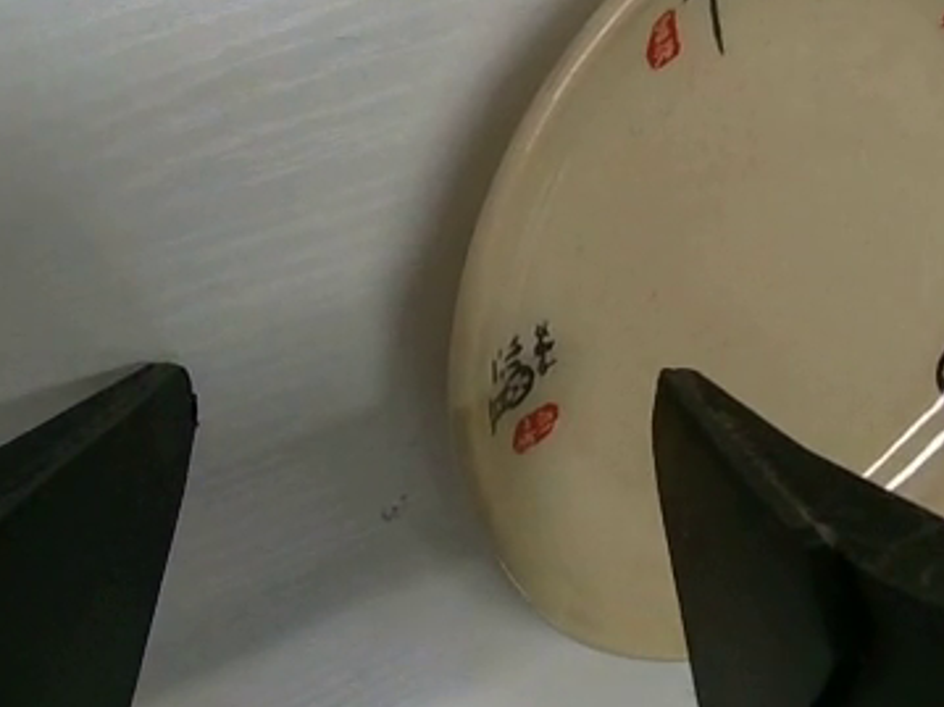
Relative to the end effector, the cream-yellow plate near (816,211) falls on the right.
Along the tool axis, the cream-yellow plate sits beyond the tool tip by 5 cm.
